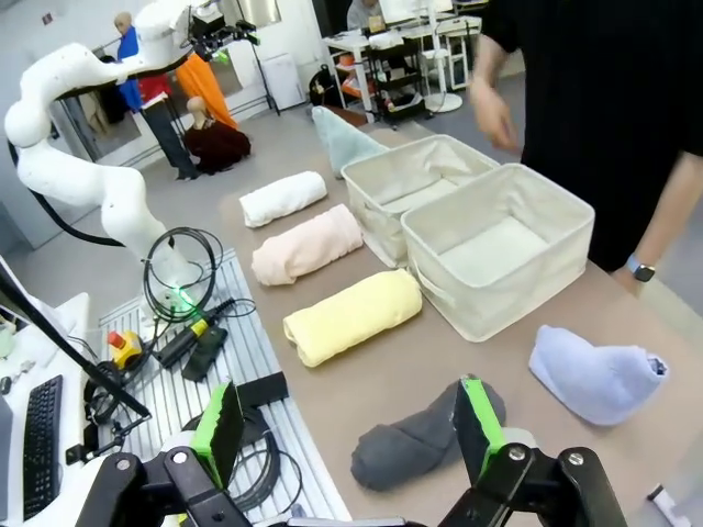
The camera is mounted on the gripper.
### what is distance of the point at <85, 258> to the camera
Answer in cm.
296.1 cm

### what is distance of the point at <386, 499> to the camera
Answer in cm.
47.2 cm

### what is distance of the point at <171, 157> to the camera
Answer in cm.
338.1 cm

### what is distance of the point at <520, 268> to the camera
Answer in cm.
53.3 cm

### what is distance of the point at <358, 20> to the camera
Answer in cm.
333.9 cm

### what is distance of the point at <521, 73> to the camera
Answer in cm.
380.3 cm

